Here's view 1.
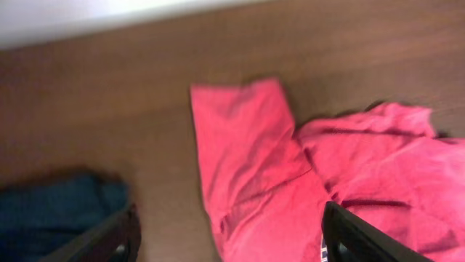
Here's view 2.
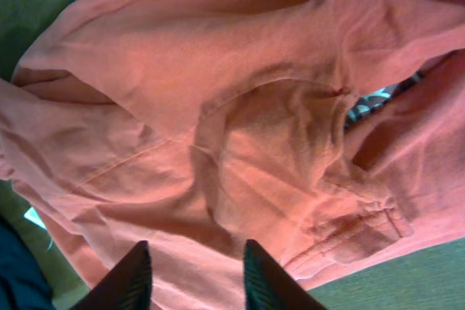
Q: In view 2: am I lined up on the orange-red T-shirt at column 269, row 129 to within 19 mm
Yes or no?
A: no
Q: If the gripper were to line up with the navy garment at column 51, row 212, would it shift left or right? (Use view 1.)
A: left
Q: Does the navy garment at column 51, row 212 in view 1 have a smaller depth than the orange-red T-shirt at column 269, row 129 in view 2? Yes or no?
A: no
